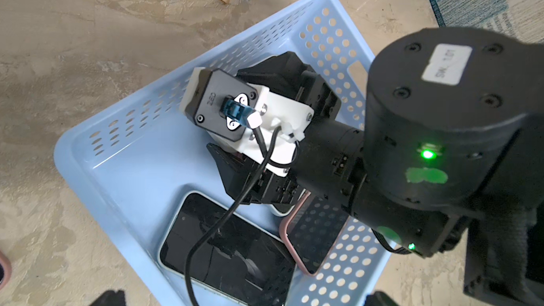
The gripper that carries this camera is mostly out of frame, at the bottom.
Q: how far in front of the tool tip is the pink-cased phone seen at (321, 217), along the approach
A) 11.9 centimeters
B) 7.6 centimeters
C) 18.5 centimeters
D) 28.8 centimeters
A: C)
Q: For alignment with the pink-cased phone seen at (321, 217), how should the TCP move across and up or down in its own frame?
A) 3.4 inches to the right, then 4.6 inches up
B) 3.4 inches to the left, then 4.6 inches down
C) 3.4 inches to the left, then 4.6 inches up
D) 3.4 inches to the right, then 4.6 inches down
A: D)
